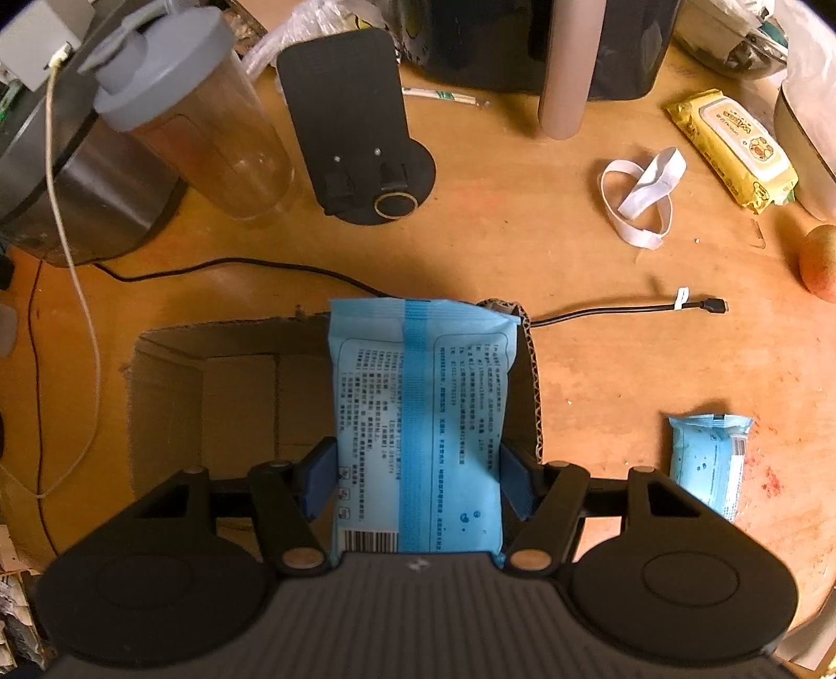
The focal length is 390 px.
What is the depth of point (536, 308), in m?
0.254
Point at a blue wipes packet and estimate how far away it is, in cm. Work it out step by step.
Location: (419, 371)
Endpoints: (337, 428), (501, 428)
Size in the image = 501 − 337 = 164 px
True size ≈ 5.9 cm
Depth = focal length × true size / size in the image = 390 × 5.9 / 164 = 14.0 cm
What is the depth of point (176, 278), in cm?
29.0
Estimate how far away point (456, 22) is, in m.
0.222
